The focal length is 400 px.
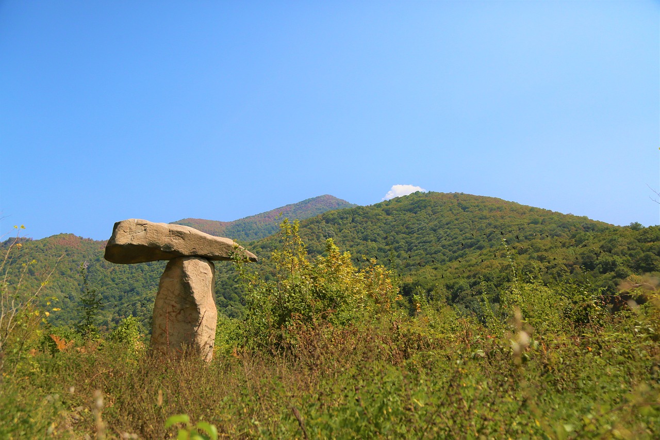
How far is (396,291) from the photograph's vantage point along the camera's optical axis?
31.1ft

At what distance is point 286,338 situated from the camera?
6.06 m

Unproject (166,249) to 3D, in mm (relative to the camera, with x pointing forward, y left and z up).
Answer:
(7520, 3081, -555)

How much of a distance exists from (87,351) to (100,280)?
3528 centimetres

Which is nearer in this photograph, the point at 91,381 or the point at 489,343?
the point at 489,343

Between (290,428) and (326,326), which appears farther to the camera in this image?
(326,326)

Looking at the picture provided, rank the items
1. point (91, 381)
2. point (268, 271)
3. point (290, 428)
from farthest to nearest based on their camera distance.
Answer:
point (268, 271)
point (91, 381)
point (290, 428)

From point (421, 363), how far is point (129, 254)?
574cm

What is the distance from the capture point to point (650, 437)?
7.16 ft

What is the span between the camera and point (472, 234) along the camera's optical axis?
40.2 meters

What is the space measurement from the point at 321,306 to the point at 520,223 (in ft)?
134

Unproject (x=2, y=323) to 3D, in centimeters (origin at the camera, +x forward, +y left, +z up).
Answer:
(619, 509, -160)

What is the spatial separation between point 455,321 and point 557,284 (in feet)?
9.48

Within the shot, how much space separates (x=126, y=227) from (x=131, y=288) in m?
32.4

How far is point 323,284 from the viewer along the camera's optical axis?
8.05 meters

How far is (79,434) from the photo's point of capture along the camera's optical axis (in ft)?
14.0

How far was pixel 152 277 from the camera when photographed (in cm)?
3844

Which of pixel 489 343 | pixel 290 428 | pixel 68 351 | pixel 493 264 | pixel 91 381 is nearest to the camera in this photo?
pixel 290 428

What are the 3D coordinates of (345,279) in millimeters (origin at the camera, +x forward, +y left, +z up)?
(10180, -389, -1515)

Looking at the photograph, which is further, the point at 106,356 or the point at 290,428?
the point at 106,356

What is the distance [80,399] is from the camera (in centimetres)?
514

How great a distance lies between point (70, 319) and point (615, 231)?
3557 cm

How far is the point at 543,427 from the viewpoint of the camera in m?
2.48
